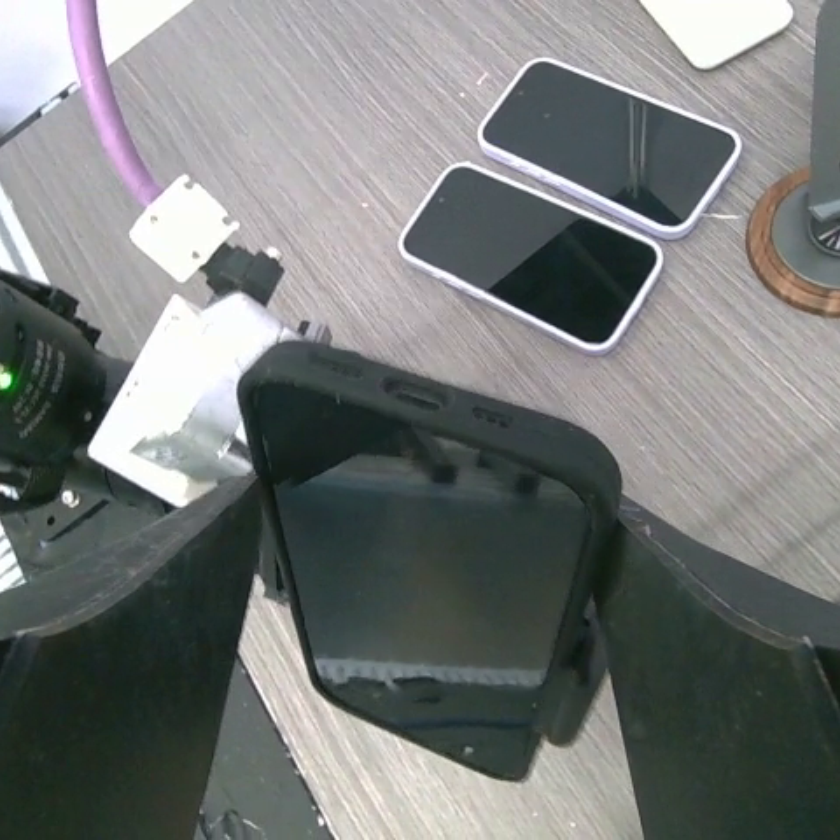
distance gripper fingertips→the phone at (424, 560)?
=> 1.3cm
